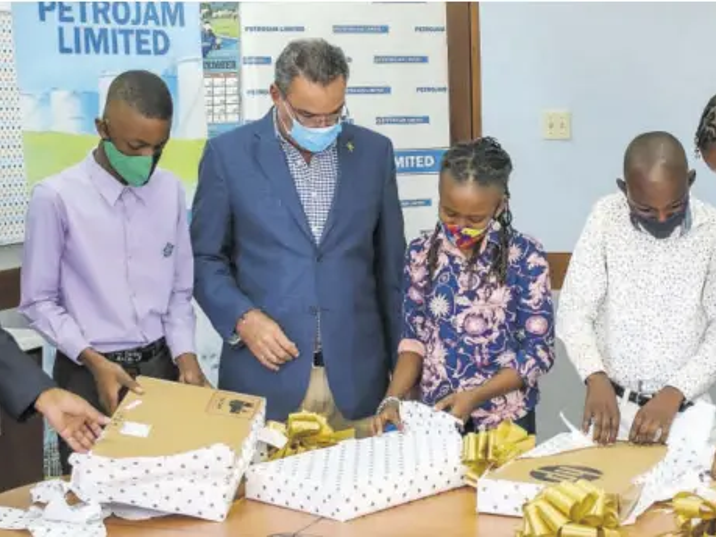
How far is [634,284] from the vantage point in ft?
8.84

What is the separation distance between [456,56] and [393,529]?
2.93 meters

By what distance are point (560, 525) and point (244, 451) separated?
2.21 ft

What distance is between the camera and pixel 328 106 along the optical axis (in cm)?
280

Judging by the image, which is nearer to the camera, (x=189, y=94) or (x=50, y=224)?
(x=50, y=224)

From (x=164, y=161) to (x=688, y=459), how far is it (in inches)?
99.2

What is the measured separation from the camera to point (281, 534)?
216cm

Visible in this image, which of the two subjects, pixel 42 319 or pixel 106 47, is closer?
pixel 42 319

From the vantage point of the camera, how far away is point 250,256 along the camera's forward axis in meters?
2.95

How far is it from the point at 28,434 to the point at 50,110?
3.41ft

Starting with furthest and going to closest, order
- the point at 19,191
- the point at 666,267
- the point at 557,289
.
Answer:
the point at 557,289 > the point at 19,191 > the point at 666,267

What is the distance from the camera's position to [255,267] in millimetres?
2939

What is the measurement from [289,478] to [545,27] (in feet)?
9.42

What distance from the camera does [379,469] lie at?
2316mm

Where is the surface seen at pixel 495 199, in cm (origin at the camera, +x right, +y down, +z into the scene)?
(29, -15, 267)

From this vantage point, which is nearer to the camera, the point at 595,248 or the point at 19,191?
the point at 595,248

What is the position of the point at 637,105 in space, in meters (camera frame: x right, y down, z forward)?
(1.03, -0.60, 4.68)

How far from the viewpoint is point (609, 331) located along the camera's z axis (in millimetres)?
2733

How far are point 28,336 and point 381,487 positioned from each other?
1.94 m

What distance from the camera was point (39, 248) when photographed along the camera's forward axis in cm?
288

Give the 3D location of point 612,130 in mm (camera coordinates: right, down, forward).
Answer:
(946, -514, 4713)

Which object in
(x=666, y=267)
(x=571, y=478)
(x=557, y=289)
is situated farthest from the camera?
(x=557, y=289)

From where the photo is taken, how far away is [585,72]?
471 centimetres
